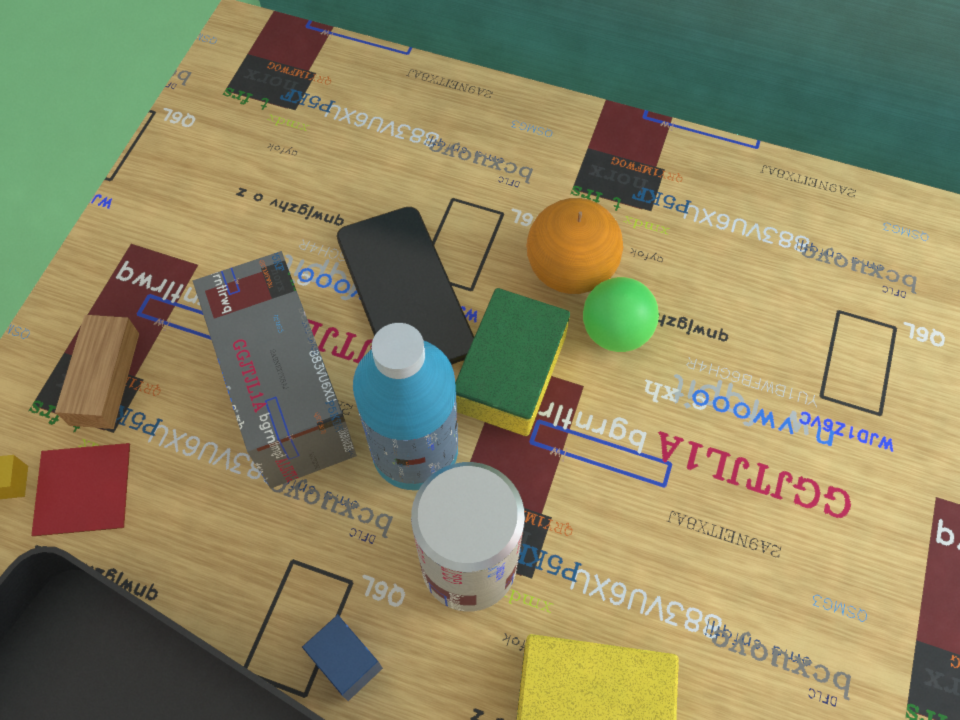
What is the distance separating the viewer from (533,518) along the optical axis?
0.661m

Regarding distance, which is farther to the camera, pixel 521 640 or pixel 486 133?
pixel 486 133

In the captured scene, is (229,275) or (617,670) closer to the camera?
(617,670)

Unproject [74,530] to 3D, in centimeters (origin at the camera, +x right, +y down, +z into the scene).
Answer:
(-28.6, 12.0, 65.4)

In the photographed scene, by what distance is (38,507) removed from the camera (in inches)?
26.02

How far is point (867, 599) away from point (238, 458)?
0.455 meters

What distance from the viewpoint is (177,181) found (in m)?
0.790

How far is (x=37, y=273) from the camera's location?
5.195ft

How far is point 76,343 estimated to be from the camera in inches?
27.27

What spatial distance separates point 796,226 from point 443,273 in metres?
0.297

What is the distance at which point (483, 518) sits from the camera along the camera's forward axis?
536mm

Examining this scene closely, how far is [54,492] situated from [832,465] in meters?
0.564

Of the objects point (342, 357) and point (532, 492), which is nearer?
point (532, 492)

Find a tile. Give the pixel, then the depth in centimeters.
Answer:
(81, 489), 66.7 centimeters

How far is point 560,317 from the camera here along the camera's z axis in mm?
690

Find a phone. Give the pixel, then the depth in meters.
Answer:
(405,279), 0.739 meters

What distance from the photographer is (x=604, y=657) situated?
0.590 meters

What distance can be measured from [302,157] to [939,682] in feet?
2.063

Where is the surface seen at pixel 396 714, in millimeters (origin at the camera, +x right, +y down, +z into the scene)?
(-54, 230, 603)
